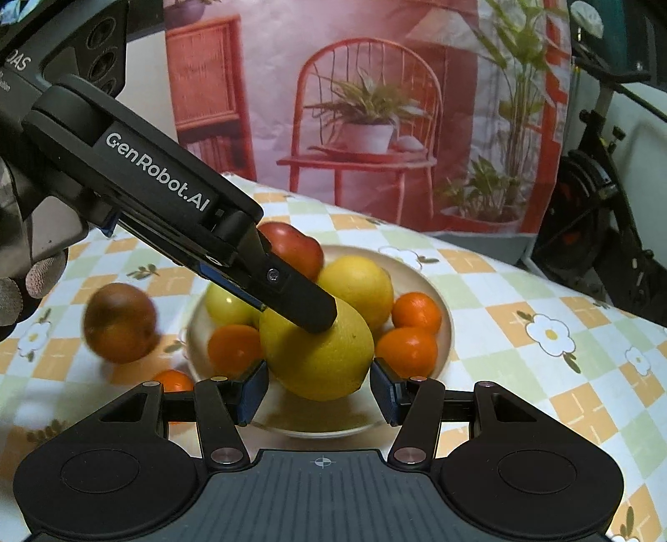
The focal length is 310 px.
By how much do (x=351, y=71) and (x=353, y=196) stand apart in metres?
0.373

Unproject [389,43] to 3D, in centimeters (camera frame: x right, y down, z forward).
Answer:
(18.3, -65.2, 61.1)

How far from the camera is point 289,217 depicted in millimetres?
427

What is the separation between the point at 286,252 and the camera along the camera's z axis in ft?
0.795

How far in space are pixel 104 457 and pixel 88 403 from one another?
204mm

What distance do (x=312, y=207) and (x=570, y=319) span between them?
1.228ft

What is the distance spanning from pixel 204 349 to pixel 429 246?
28.0 centimetres

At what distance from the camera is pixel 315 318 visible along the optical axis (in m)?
0.130

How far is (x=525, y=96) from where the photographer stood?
67.5 centimetres

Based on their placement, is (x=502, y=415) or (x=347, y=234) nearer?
(x=502, y=415)

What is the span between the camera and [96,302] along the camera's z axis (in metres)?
0.191

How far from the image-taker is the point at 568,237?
888 mm

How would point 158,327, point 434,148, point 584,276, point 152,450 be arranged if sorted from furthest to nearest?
1. point 584,276
2. point 434,148
3. point 158,327
4. point 152,450

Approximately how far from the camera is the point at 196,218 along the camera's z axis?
77 millimetres

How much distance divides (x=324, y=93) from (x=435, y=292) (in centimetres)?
70.0

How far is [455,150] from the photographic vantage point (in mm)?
811

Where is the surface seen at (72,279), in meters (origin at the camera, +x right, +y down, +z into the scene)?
(-0.337, -0.017, 0.326)

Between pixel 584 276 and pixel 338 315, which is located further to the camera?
pixel 584 276

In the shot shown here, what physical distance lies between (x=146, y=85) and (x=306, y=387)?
1.260m

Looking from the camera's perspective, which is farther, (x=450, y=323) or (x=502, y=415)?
(x=450, y=323)

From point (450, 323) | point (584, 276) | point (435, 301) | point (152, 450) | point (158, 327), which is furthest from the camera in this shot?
point (584, 276)

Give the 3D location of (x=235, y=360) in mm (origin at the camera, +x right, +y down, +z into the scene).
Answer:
(-54, 44, 191)

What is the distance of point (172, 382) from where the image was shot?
177 mm
